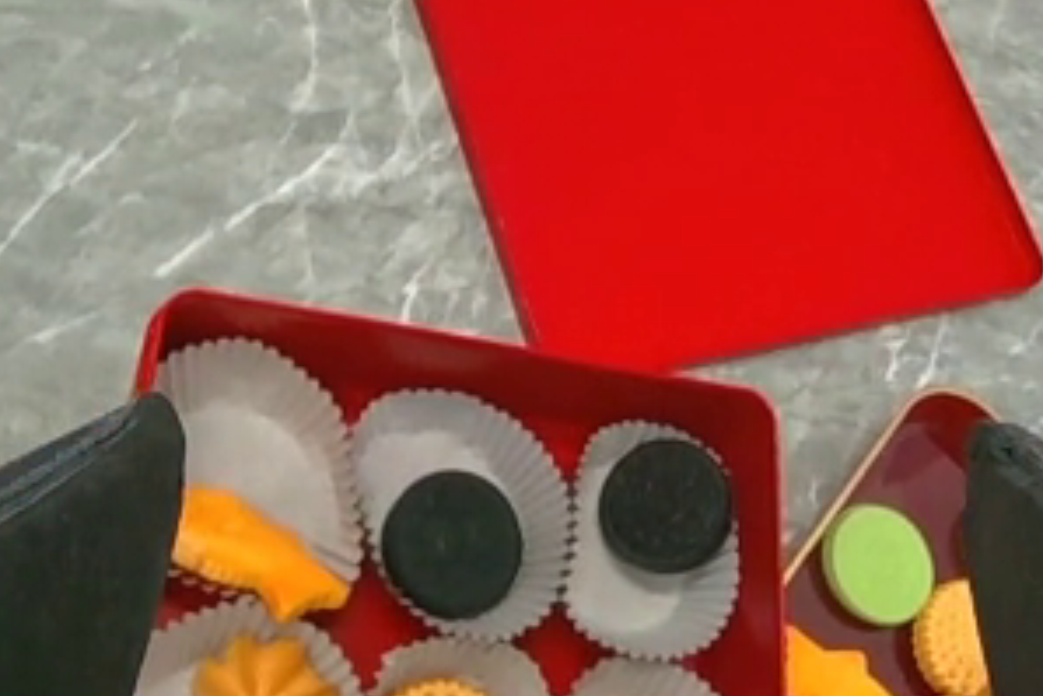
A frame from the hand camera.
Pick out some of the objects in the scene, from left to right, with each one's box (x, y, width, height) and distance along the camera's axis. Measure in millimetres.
1. white paper baking cup: [154, 339, 206, 242]; 431 mm
2. white paper baking cup: [350, 392, 220, 248]; 446 mm
3. white paper baking cup: [564, 423, 174, 238]; 453 mm
4. green round cookie: [822, 504, 112, 122]; 503 mm

